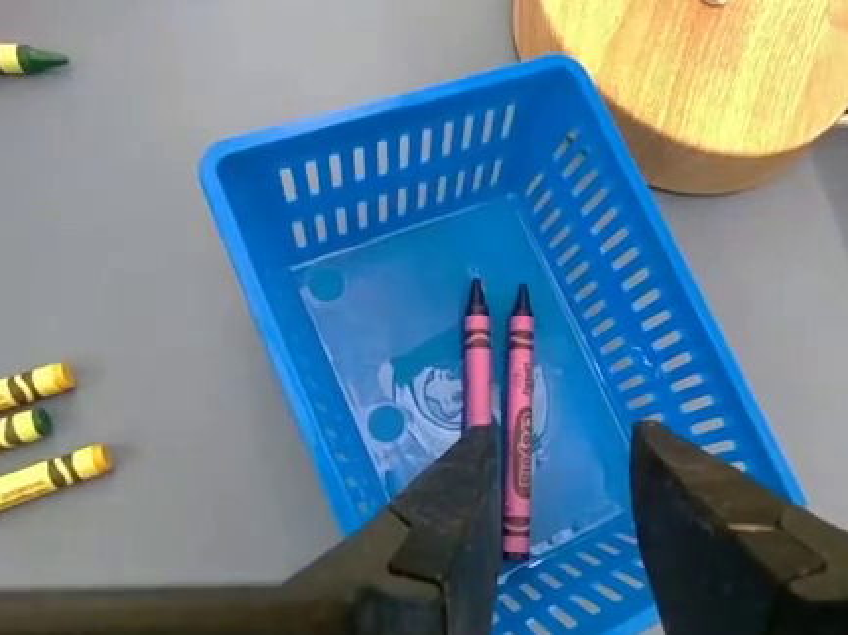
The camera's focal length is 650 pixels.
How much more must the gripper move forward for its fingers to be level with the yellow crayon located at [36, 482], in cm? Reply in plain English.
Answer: 6 cm ahead.
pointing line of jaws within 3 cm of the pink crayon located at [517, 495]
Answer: no
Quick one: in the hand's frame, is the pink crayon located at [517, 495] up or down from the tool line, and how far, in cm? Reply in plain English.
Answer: It's 6 cm down.
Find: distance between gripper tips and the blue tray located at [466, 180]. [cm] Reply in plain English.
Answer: My estimate: 13 cm.
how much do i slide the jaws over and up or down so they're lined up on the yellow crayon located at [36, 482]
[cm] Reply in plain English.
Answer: Shift 14 cm left and 4 cm down.
